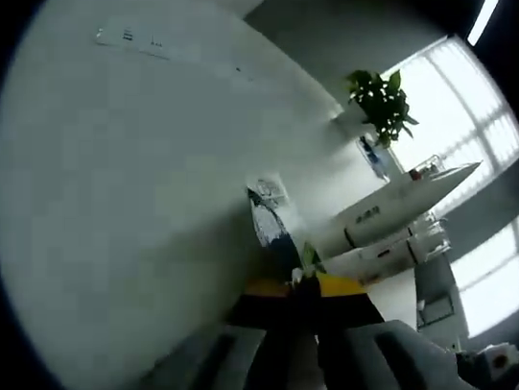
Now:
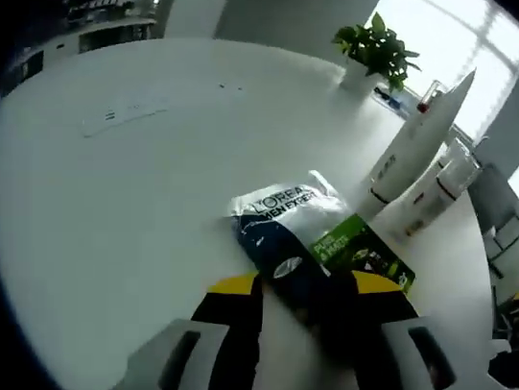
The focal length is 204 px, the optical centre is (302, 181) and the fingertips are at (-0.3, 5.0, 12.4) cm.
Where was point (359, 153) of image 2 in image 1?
[325, 191]
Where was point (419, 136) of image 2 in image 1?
[407, 199]
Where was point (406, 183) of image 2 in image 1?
[377, 237]
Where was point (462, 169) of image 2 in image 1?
[433, 241]
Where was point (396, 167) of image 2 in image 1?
[377, 219]
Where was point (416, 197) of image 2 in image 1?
[381, 252]
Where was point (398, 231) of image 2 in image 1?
[353, 277]
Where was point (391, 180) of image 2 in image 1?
[367, 228]
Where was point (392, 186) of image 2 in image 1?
[365, 235]
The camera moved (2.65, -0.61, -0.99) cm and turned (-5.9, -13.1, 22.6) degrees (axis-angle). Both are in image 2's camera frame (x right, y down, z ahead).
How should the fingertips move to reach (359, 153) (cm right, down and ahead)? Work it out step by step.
Same point in image 1: (325, 191)
Lens distortion: too large to triangulate
Depth by eye ~ 32.1 cm
Right of the camera ~ 9.3 cm
Down from the camera ~ -4.6 cm
Offset = (right, down, depth) - fingertips = (9.3, -4.6, 32.1) - (-0.3, 5.0, 12.4) = (9.6, -9.6, 19.7) cm
If I closed now, would that point be between the fingertips? no
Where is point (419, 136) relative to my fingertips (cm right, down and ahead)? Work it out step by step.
Same point in image 1: (407, 199)
Lens distortion: significant, but it mostly cancels in the depth
With the camera's turn undone = (407, 199) rotated by (5.9, 13.1, -22.6) degrees = (469, 120)
Disparity in x = 469 - 419 = 50 px
Pixels from centre = 469 - 302 = 167 px
Depth = (focal length * move right - pixels from centre * move ahead) / disparity = (204 * 2.65 - 167 * (-0.99)) / 50 = (540.6 - (-165.33)) / 50 = 705.93 / 50 = 14.1 cm
Right of the camera ~ 9.4 cm
Down from the camera ~ -3.6 cm
Offset = (right, down, depth) - fingertips = (9.4, -3.6, 14.1) - (-0.3, 5.0, 12.4) = (9.7, -8.6, 1.7) cm
If I closed now, would that point be between the fingertips? no
